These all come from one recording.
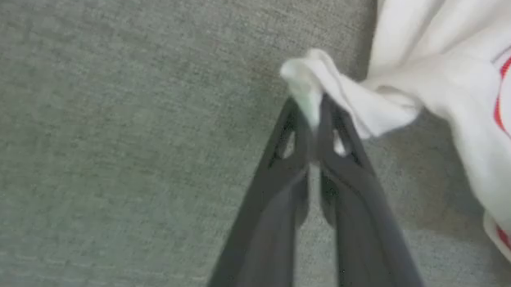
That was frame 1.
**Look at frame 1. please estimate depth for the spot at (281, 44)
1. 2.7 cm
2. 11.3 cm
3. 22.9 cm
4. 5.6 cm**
2. 11.3 cm

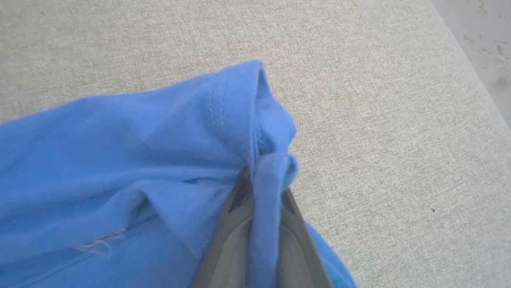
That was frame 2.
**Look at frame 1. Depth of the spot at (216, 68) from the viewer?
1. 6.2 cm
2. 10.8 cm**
2. 10.8 cm

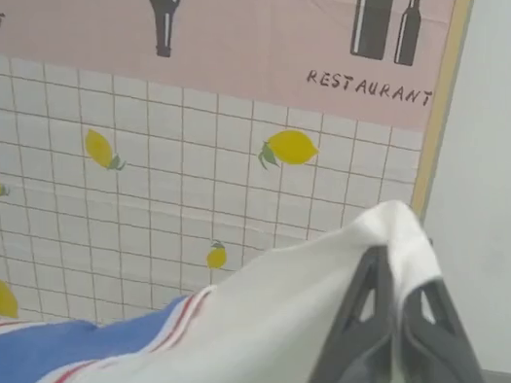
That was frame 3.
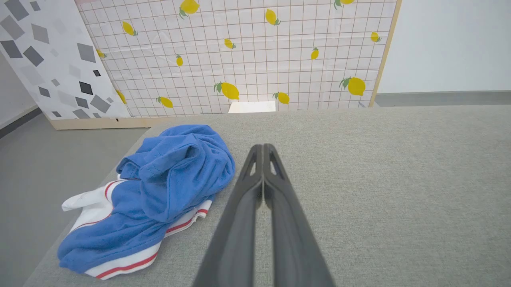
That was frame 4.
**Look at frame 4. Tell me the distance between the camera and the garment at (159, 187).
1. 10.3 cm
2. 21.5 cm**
2. 21.5 cm

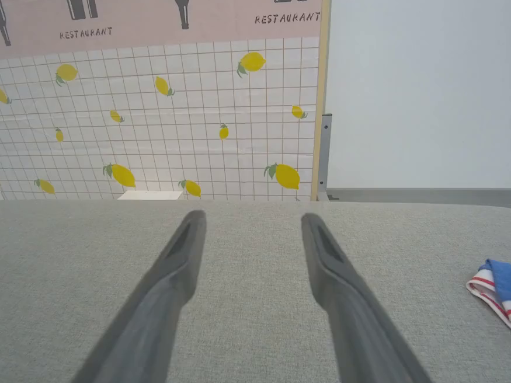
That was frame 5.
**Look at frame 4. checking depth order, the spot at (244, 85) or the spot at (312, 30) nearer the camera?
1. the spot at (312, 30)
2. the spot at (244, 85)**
1. the spot at (312, 30)

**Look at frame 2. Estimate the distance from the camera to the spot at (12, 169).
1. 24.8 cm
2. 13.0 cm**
2. 13.0 cm

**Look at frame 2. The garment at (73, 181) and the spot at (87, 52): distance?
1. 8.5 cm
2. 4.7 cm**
1. 8.5 cm

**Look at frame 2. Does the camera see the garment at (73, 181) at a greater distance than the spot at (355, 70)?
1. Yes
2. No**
2. No

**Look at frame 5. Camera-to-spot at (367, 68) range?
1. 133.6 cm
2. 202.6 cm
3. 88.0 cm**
3. 88.0 cm

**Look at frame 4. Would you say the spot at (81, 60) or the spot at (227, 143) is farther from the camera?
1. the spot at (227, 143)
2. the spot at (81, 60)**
2. the spot at (81, 60)

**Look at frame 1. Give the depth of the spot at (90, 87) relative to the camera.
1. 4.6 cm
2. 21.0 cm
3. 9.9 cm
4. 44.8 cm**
3. 9.9 cm

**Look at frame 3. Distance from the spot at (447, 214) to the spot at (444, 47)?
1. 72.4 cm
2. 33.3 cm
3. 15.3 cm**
2. 33.3 cm

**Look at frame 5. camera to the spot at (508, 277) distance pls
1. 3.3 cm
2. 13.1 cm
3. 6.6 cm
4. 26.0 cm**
4. 26.0 cm

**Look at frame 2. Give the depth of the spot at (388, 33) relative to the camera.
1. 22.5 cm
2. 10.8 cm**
1. 22.5 cm

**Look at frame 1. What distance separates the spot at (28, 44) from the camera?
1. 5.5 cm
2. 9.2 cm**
2. 9.2 cm

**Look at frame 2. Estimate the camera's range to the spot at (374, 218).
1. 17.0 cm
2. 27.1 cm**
1. 17.0 cm

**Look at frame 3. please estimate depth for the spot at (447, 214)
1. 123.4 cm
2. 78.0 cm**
2. 78.0 cm

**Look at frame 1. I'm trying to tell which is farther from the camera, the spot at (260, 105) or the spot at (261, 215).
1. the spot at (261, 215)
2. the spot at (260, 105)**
2. the spot at (260, 105)

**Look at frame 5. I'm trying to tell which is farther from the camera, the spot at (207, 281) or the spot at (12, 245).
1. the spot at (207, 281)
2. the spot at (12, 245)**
2. the spot at (12, 245)

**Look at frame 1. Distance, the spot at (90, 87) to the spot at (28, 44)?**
1.6 cm

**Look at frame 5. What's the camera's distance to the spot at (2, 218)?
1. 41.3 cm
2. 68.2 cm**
1. 41.3 cm

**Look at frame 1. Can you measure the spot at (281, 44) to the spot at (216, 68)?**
2.0 cm

